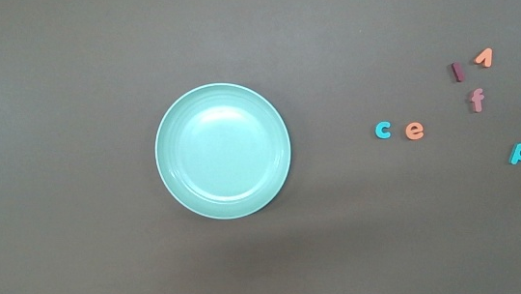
Measure the width of the green plate from the image. In meters, please.
About 0.198 metres.
